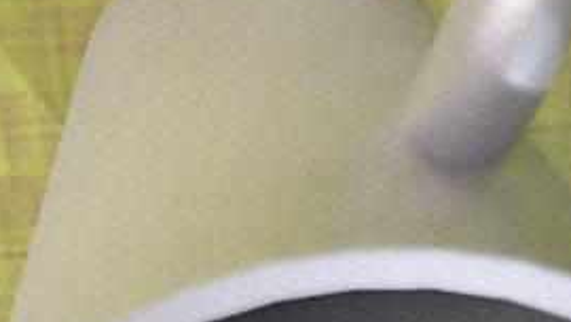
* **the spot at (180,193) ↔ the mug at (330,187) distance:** 13 mm.
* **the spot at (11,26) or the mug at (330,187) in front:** The mug at (330,187).
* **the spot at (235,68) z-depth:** 92 mm.
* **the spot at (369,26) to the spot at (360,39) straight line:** 6 mm.
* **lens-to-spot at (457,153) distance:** 74 mm.
